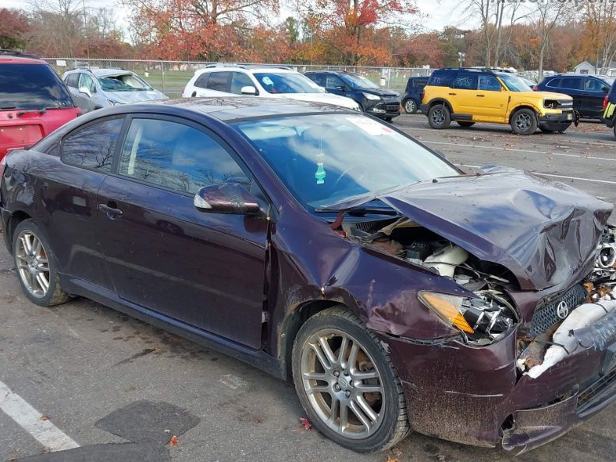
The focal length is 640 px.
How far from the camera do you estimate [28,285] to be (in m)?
5.38

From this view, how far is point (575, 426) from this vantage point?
2.98 metres

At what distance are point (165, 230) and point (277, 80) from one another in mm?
12349

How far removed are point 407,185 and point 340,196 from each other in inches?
19.4

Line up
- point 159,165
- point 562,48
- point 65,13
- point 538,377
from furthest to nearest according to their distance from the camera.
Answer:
point 562,48
point 65,13
point 159,165
point 538,377

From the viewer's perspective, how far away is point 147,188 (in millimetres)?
4098

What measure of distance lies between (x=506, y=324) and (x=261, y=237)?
1.34 meters

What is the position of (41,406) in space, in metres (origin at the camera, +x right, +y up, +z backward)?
(-1.54, -1.01, -3.71)

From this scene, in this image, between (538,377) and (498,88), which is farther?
(498,88)

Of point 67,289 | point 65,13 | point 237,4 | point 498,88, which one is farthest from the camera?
point 65,13

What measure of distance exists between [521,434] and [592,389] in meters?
0.52

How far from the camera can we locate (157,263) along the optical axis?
403 centimetres

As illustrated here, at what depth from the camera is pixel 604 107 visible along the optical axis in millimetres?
18312

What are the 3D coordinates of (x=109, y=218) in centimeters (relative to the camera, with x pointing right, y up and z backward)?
(-132, 8, -430)

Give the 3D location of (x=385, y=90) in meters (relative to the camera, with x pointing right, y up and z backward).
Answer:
(2.77, 5.02, -23.05)

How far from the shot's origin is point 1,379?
4.06 meters

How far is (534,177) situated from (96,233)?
2.97 meters

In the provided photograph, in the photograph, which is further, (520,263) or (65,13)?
(65,13)

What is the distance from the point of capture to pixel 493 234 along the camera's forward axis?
2999 millimetres

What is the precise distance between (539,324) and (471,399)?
0.54 meters

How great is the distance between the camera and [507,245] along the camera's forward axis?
294 cm

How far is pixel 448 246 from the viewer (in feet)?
10.3

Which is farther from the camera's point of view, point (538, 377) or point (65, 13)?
point (65, 13)
